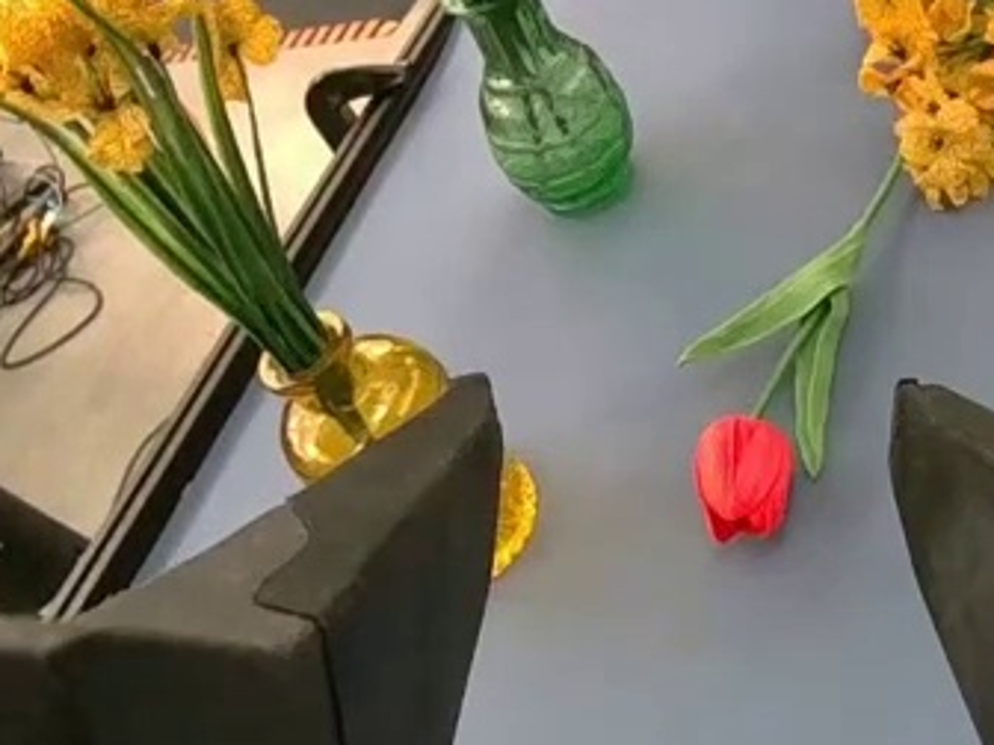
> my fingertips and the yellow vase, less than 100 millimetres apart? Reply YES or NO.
NO
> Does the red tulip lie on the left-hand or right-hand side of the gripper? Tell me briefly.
For the red tulip, it's right.
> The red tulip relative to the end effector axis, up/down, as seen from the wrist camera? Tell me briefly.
Just 127 millimetres down.
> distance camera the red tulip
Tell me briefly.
Close to 341 millimetres.
